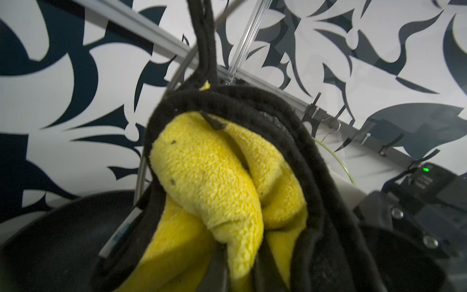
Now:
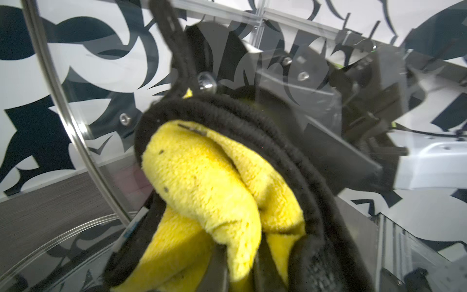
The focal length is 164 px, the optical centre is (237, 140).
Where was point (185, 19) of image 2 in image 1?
[150, 54]
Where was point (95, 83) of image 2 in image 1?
out of view
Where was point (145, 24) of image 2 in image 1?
[85, 42]
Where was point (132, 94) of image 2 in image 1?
[24, 138]
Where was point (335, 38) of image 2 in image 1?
[305, 110]
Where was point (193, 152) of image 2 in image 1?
moved
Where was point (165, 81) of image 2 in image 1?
[101, 123]
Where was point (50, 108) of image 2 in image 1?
out of view
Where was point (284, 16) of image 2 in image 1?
[256, 80]
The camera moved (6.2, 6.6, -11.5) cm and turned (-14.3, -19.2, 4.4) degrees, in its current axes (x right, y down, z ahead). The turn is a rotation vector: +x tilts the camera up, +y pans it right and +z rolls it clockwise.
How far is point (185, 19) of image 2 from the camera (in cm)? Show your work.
In image 1: (150, 54)
Lens distortion: small, but non-square pixels can throw off triangulation
Depth: about 47.3 cm
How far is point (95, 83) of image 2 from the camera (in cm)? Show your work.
In image 1: out of view, so can't triangulate
Depth: about 39.4 cm
